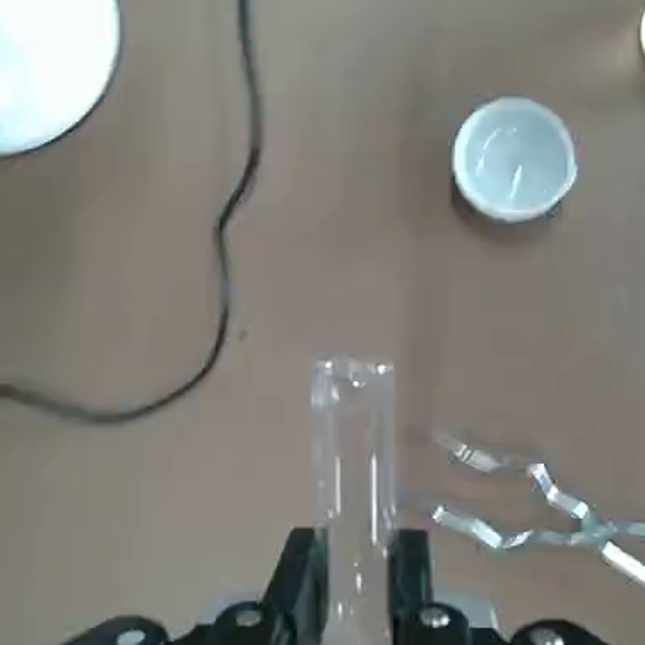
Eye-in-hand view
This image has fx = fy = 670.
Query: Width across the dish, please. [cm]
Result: 6.9 cm
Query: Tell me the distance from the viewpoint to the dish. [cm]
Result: 37.0 cm
